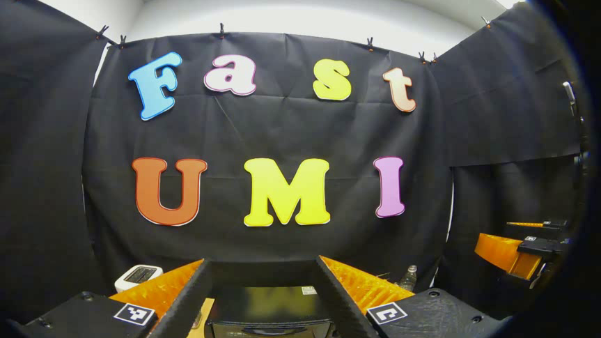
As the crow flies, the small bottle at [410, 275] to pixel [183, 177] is 85.8 centimeters.
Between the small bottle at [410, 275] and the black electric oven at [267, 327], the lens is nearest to the black electric oven.
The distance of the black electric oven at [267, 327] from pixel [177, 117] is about 81.9 centimeters.
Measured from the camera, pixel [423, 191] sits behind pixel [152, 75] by 20.5 centimeters.
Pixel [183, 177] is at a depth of 71.1 centimeters.
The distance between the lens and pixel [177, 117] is 72.7 centimeters.
